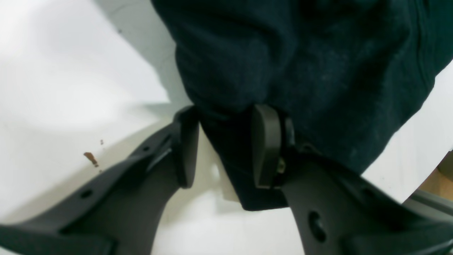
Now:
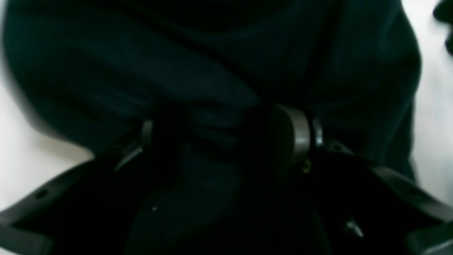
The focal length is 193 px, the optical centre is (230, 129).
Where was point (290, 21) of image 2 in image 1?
out of view
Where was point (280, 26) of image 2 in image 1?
out of view
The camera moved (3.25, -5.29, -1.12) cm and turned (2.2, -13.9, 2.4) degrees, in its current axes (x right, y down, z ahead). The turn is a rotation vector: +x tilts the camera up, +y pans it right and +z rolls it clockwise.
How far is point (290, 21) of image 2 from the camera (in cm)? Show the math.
Match in image 1: out of view, so can't triangulate
Estimated depth ≈ 10.4 cm
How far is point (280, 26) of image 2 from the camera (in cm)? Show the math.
Match in image 1: out of view, so can't triangulate
Estimated depth ≈ 10.4 cm
